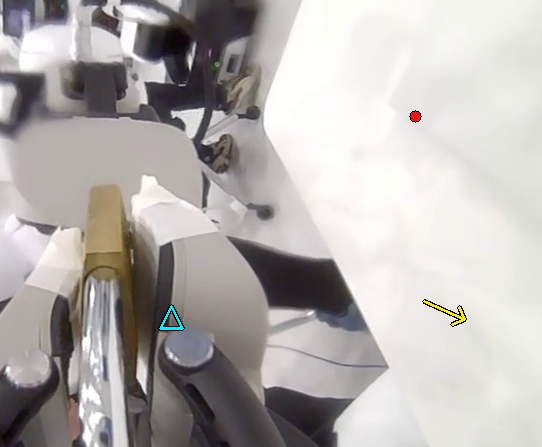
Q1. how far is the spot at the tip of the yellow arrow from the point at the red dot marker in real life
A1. Roughly 13.5 centimeters

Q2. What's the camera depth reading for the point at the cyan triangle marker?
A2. Roughly 8.8 centimeters

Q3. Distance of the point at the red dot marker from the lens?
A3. Roughly 35.2 centimeters

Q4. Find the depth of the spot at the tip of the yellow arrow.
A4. Roughly 29.6 centimeters

